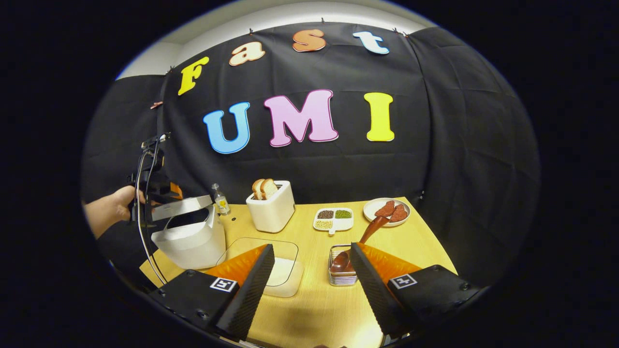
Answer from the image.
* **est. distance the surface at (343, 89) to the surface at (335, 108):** 5.4 inches
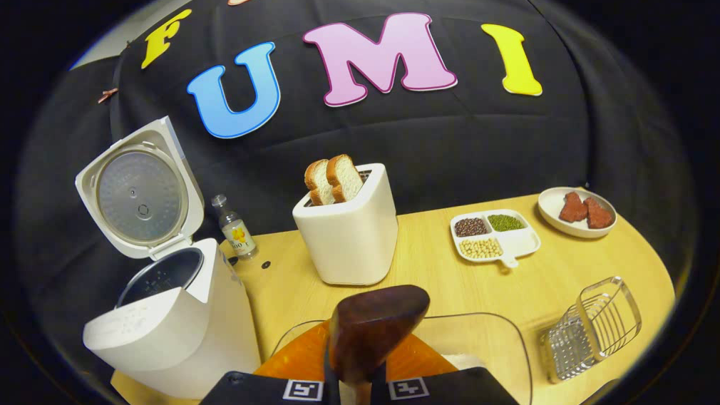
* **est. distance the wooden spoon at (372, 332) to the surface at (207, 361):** 7.9 inches
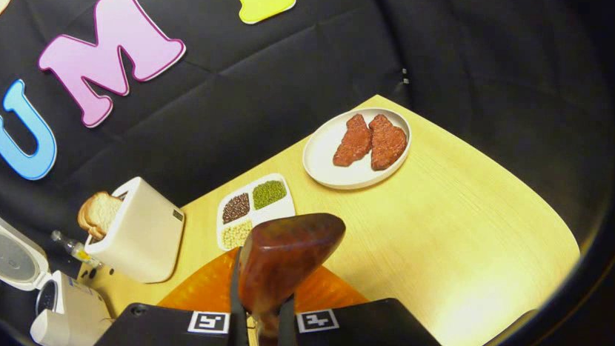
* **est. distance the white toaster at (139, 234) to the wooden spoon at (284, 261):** 16.1 inches
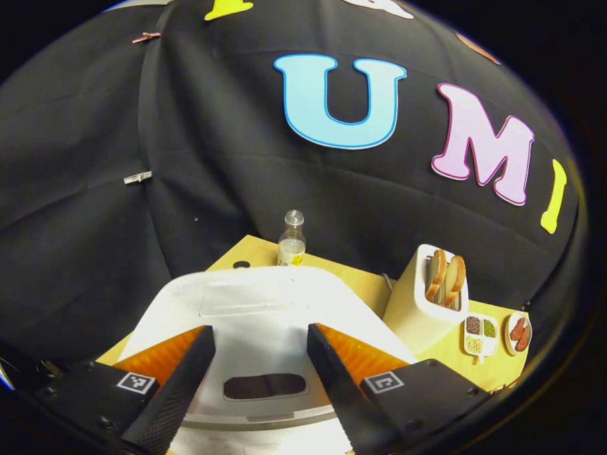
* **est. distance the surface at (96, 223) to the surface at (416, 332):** 36.3 inches
